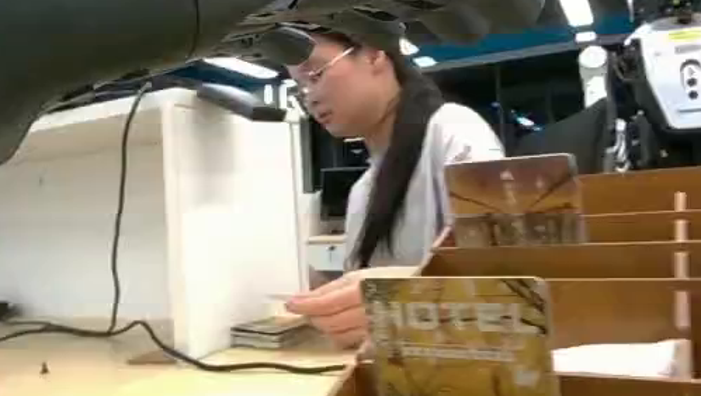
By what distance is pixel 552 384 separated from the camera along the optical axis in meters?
0.150

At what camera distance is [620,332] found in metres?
0.192

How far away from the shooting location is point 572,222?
0.235 metres

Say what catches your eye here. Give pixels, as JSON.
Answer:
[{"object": "hotel card", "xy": [467, 358]}]

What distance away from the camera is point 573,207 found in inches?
9.19

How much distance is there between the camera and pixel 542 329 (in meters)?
0.147

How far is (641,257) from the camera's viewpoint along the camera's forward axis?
0.208 meters

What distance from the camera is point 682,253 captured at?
20.1 centimetres
